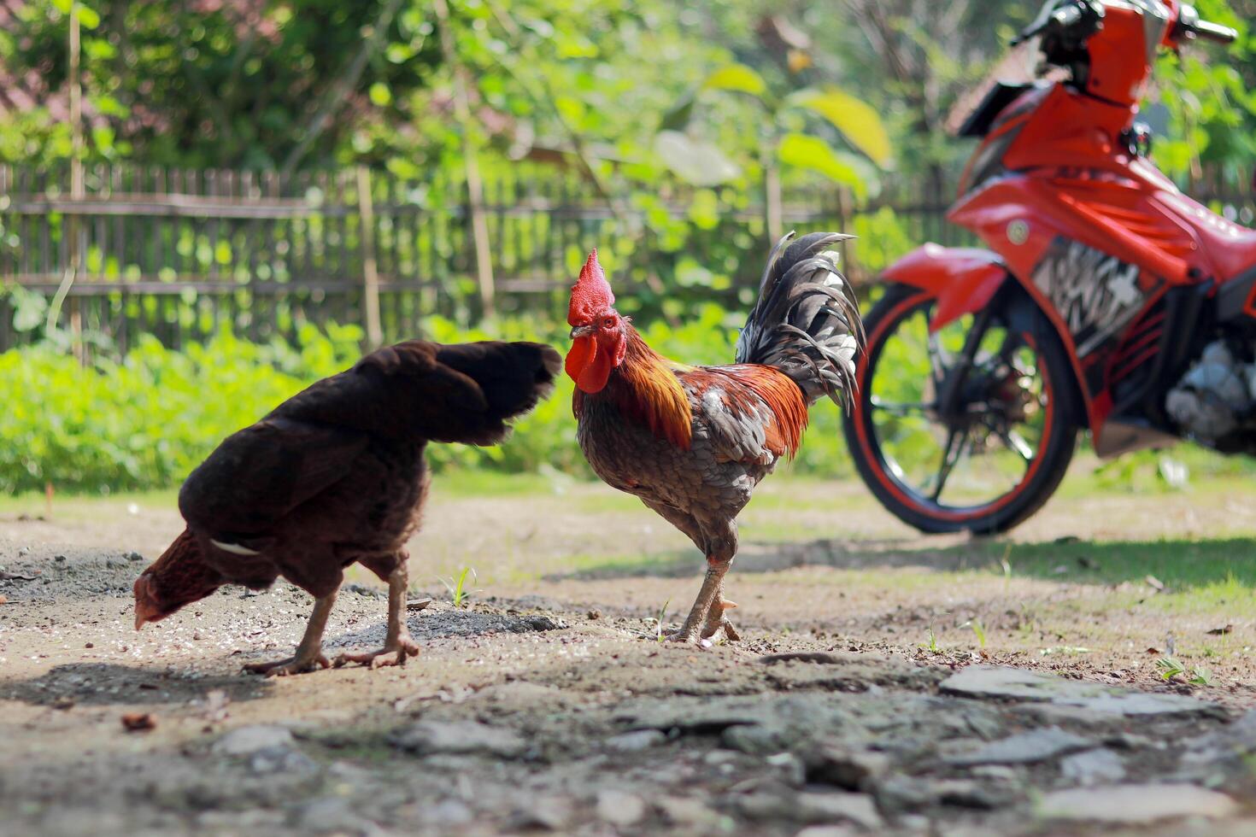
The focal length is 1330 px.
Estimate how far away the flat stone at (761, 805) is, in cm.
246.7
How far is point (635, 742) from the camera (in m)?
2.898
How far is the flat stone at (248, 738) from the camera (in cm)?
282.2
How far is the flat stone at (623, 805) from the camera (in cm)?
246.9
